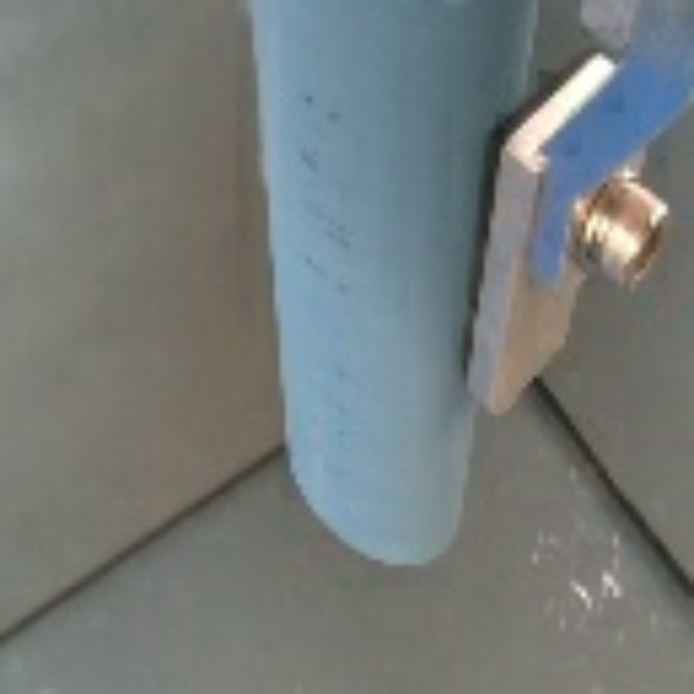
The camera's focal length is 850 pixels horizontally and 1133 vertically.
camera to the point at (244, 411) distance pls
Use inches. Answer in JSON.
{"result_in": 16.6}

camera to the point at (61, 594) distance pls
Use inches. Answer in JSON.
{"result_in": 15.4}

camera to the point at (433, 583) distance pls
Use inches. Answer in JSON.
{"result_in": 15.7}

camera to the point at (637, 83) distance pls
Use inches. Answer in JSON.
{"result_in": 4.2}

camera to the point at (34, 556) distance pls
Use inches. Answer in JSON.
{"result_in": 15.1}

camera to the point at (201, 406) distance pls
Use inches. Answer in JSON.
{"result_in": 16.2}

